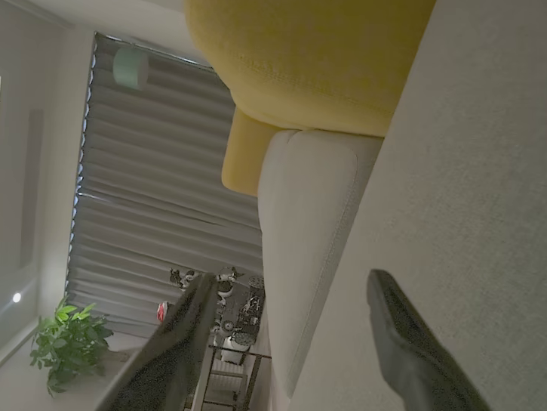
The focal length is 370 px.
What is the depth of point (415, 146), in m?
0.32
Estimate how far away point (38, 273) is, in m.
3.94
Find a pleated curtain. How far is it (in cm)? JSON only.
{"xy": [159, 200], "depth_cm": 383.3}
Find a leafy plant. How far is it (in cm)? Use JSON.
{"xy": [68, 341], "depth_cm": 334.0}
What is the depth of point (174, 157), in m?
3.70
